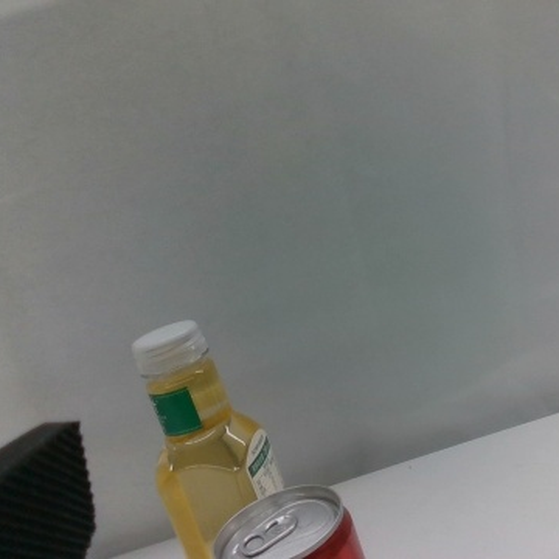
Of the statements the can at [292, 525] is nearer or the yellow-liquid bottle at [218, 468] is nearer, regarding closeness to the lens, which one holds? The can is nearer.
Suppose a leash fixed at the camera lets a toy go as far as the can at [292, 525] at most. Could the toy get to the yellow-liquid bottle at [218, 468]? No.
